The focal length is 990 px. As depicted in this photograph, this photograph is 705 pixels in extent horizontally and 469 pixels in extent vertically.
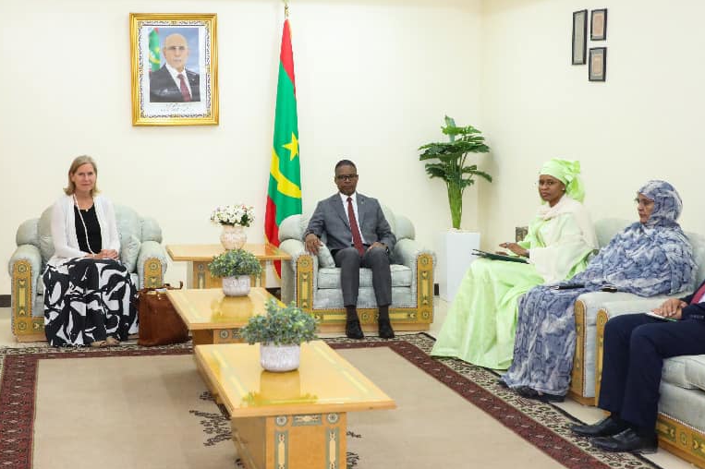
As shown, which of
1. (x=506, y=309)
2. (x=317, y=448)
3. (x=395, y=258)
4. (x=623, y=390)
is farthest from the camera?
(x=395, y=258)

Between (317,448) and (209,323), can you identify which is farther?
(209,323)

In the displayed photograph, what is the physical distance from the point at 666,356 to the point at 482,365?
5.88 feet

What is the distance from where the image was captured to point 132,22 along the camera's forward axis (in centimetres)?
844

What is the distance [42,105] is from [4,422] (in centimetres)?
396

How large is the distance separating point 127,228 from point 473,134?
3.57 m

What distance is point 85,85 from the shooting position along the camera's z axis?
332 inches

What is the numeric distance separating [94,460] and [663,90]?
4.37 meters

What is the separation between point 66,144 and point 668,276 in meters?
5.20

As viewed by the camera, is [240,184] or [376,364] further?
[240,184]

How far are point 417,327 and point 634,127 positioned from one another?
2175mm

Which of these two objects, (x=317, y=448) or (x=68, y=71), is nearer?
(x=317, y=448)

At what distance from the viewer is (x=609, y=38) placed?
727cm

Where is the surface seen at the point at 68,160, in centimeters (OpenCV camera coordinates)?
(-246, -64, 844)

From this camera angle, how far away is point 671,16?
6570 millimetres

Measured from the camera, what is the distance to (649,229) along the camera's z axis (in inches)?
227

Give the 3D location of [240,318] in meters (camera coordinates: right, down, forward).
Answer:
(-0.64, 0.48, 5.65)

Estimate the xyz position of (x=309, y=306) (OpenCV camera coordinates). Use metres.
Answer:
(-0.32, 0.54, 7.44)

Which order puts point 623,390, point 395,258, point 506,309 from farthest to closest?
point 395,258
point 506,309
point 623,390

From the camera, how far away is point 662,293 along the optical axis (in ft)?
18.4

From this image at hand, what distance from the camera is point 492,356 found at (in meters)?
6.44

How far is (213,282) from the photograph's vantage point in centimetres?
748

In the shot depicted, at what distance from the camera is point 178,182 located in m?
8.74
